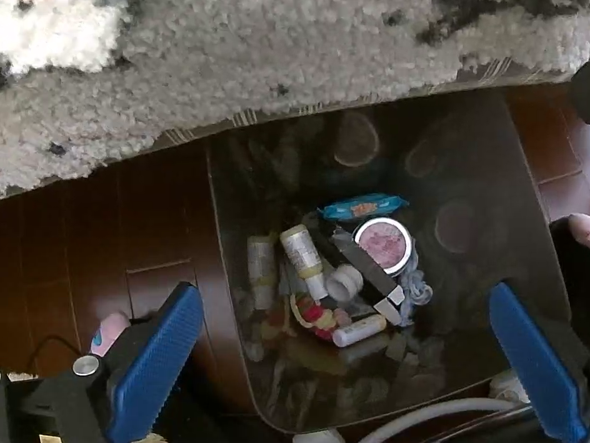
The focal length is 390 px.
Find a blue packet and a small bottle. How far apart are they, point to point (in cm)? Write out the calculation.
Blue packet: pixel (362, 208), depth ≈ 40.7 cm
Small bottle: pixel (301, 255), depth ≈ 39.6 cm
Gap across the image ≈ 8.1 cm
Depth gap = 40.7 - 39.6 = 1.1 cm
Straight-line distance = √(gap across the image² + depth gap²) = √(8.1² + 1.1²) = 8.2 cm
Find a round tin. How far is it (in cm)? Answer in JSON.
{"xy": [384, 244], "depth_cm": 40.9}
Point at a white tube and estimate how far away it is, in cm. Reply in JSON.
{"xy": [360, 330], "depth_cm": 37.7}
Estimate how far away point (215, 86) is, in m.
0.144
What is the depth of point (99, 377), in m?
0.063
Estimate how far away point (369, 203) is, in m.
0.410
